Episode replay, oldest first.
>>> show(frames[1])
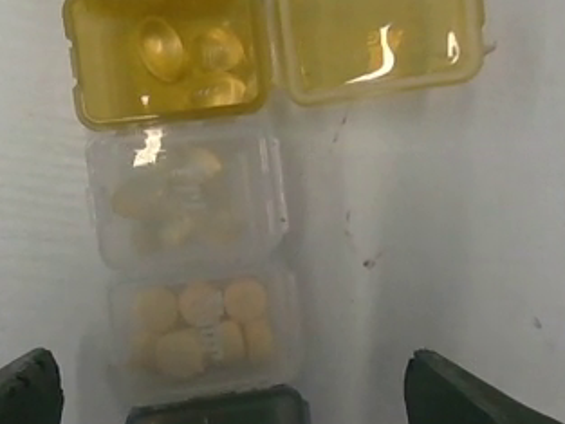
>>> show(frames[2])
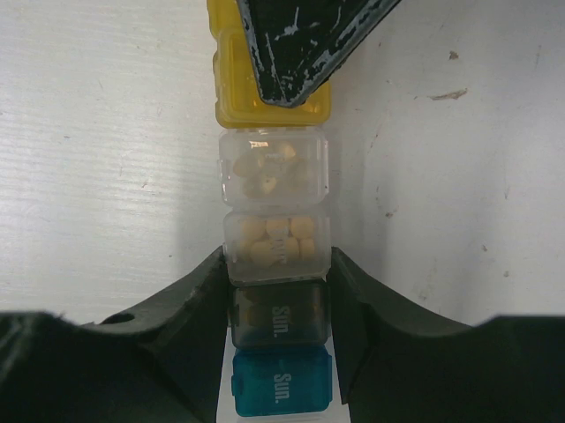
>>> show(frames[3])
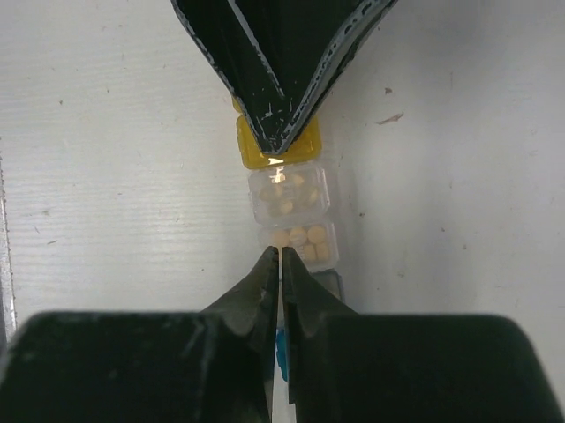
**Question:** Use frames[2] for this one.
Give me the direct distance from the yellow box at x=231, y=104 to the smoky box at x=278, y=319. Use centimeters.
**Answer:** Taking depth into account, the yellow box at x=231, y=104 and the smoky box at x=278, y=319 are 8.1 centimeters apart.

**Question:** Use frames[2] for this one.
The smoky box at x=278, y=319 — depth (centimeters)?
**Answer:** The picture puts the smoky box at x=278, y=319 at a depth of 13.1 centimeters.

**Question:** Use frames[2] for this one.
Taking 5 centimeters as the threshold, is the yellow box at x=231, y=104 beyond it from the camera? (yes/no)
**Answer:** Yes

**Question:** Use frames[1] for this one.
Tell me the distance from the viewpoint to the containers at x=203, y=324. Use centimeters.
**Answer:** Seen from the camera, the containers at x=203, y=324 lie at a depth of 14.8 centimeters.

